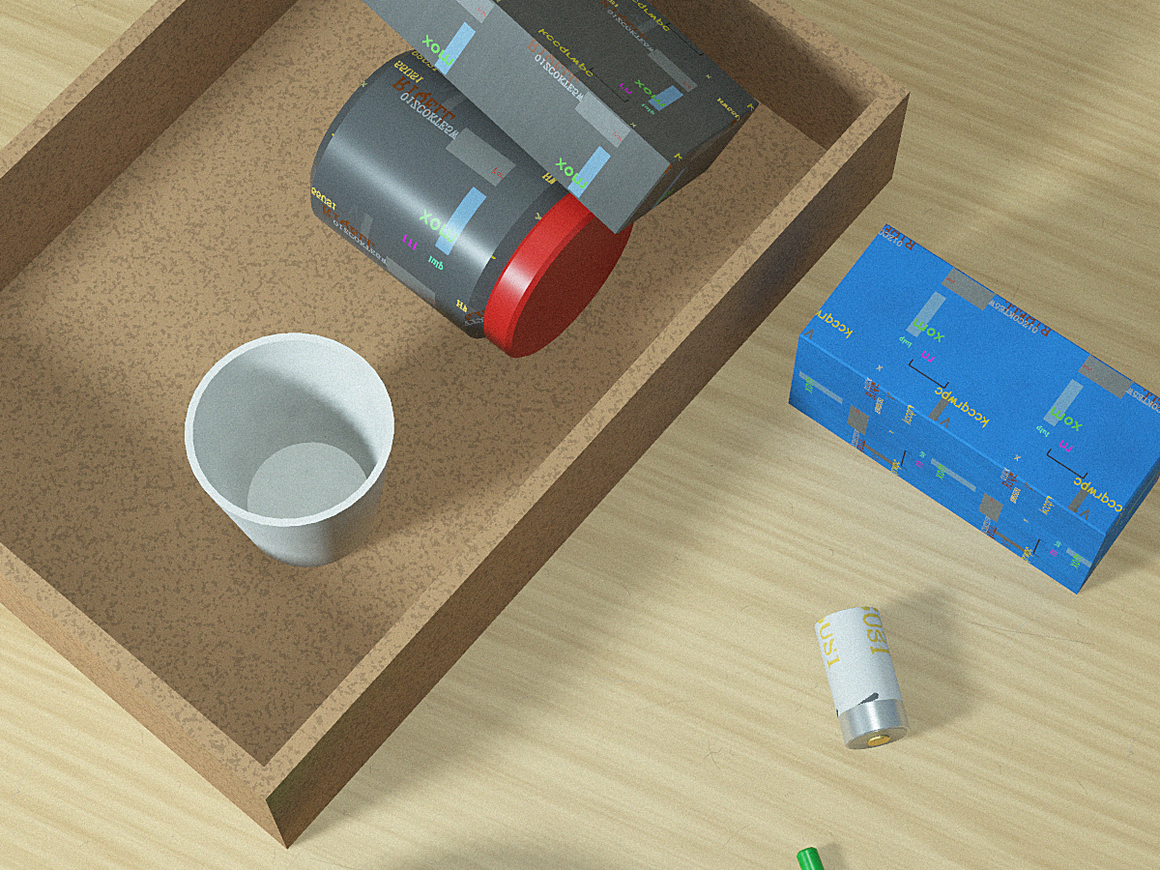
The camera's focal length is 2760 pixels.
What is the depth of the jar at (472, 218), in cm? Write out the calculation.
Actual span ≈ 13.0 cm
Edge pixels: (339, 112), (585, 307)
Span in pixels = sqrt((585 - 339)^2 + (307 - 112)^2) = 314 px
Depth = focal length * actual span / span in pixels = 2760 * 13.0 / 314 = 114.3 cm
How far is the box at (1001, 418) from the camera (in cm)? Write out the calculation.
Actual span ≈ 14.3 cm
Edge pixels: (826, 302), (1137, 508)
Span in pixels = sqrt((1137 - 826)^2 + (508 - 302)^2) = 373 px
Depth = focal length * actual span / span in pixels = 2760 * 14.3 / 373 = 105.8 cm
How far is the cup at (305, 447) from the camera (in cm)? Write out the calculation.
Actual span ≈ 8.8 cm
Edge pixels: (222, 358), (374, 520)
Span in pixels = sqrt((374 - 222)^2 + (520 - 358)^2) = 222 px
Depth = focal length * actual span / span in pixels = 2760 * 8.8 / 222 = 109.4 cm
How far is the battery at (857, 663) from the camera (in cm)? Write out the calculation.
Actual span ≈ 5.4 cm
Edge pixels: (844, 610), (879, 745)
Span in pixels = sqrt((879 - 844)^2 + (745 - 610)^2) = 139 px
Depth = focal length * actual span / span in pixels = 2760 * 5.4 / 139 = 107.2 cm
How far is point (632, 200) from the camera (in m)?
1.056
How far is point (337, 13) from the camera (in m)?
1.201
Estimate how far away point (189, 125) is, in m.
1.180
